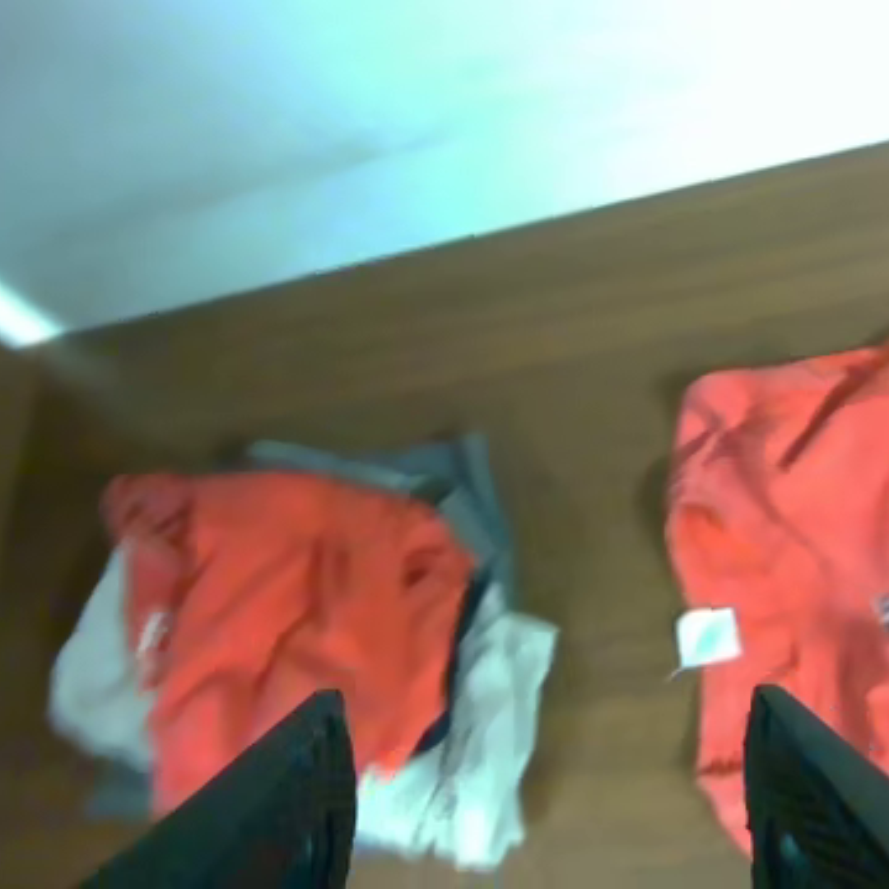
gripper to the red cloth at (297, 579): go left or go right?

Left

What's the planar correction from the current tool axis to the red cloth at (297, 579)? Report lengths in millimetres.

Left by 159 mm / down by 220 mm

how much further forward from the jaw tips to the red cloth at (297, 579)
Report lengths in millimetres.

338 mm

